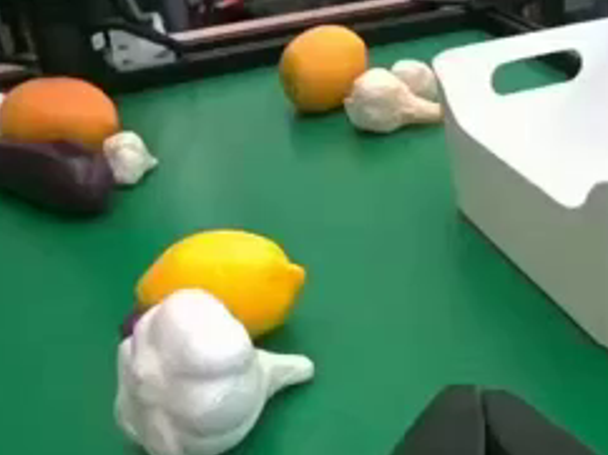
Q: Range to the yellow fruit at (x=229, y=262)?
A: Roughly 332 millimeters from the viewpoint.
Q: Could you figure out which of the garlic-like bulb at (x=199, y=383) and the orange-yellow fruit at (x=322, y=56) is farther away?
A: The orange-yellow fruit, by depth.
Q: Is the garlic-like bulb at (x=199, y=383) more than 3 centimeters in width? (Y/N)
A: Y.
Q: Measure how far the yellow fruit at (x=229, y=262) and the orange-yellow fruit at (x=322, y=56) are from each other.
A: roughly 285 millimeters
